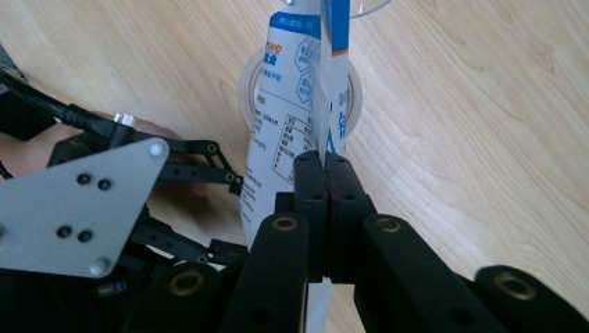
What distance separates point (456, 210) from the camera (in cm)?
29.2

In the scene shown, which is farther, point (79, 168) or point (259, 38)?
point (259, 38)

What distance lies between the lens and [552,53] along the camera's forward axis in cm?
31.0

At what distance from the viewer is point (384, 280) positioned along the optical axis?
62 millimetres

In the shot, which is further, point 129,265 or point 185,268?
point 129,265

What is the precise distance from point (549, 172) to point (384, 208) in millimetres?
176

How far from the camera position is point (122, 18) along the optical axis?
27.7 cm

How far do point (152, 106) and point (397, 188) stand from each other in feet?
0.791

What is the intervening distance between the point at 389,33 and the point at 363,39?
0.091ft

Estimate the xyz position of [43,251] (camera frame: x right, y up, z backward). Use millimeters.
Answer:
(-97, -33, -116)

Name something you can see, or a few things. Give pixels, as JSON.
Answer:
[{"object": "white pouch", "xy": [291, 103]}]

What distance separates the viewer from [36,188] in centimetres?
11.2

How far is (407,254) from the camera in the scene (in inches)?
2.47

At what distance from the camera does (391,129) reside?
29.1 cm

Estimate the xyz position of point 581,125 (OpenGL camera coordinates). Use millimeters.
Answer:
(294, 42, -308)

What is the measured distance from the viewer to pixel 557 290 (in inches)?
11.63

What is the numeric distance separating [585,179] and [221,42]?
387 mm

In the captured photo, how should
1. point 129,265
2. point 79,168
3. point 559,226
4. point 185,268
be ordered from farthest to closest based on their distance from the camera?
1. point 559,226
2. point 129,265
3. point 79,168
4. point 185,268
